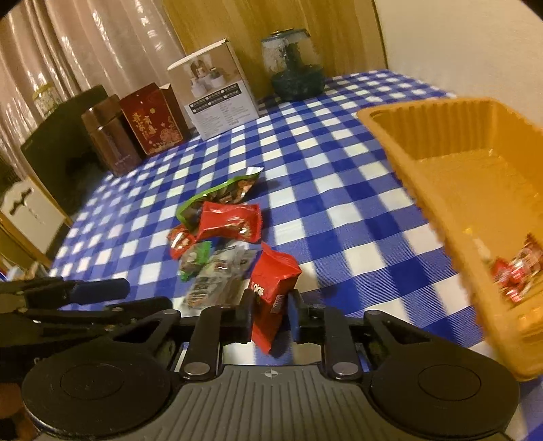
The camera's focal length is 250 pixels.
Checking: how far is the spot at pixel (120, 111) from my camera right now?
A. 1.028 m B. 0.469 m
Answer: B
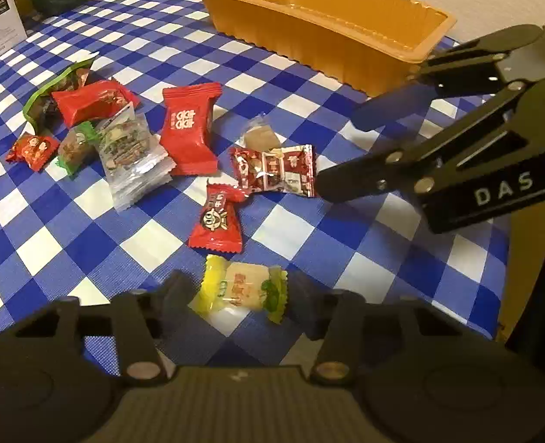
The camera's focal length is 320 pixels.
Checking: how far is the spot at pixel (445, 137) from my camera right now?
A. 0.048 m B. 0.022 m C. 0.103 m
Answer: C
